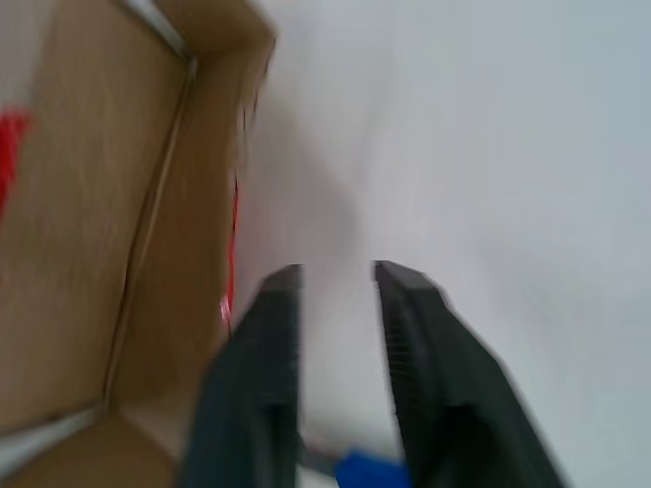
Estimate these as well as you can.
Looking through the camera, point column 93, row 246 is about 15.8cm away.
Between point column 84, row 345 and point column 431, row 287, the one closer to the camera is point column 431, row 287.
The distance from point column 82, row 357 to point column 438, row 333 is 14.9cm.
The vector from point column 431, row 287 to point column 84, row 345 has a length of 14.4cm.
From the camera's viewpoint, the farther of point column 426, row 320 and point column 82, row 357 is point column 82, row 357.
